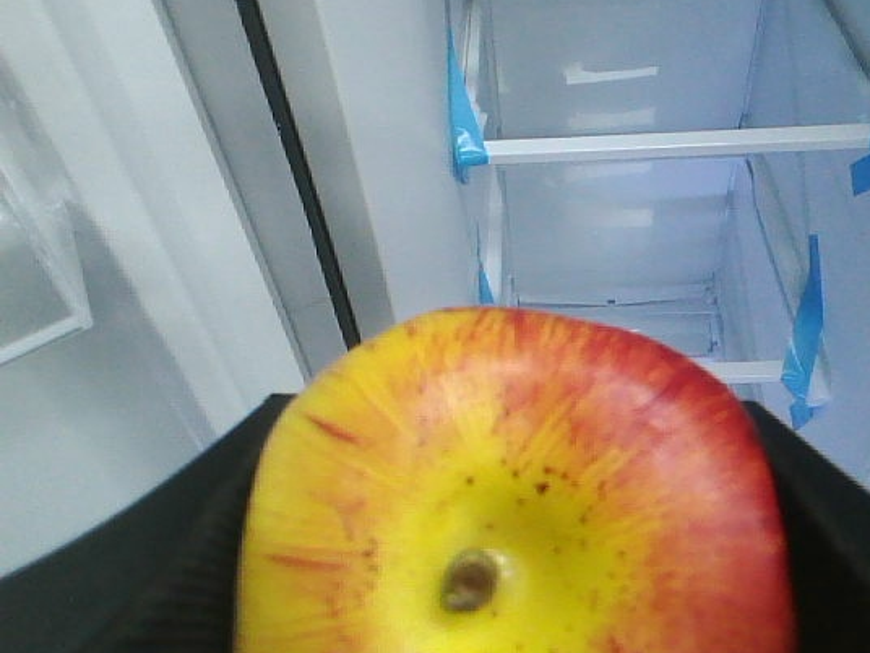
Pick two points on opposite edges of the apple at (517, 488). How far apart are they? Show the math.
Real size ≈ 5.6 cm
Endpoints: (254, 488), (773, 488)
Size in the image = 773 - 254 = 519 px
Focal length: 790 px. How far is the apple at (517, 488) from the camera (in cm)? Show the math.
Distance from the camera = focal length * real size / size in the image = 790 * 5.6 / 519 = 8.5 cm
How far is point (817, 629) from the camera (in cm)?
8.3
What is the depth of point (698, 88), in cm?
84.0
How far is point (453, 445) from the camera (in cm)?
8.3
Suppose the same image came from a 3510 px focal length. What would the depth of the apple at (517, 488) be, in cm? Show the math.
Distance from the camera = focal length * real size / size in the image = 3510 * 5.6 / 519 = 37.9 cm
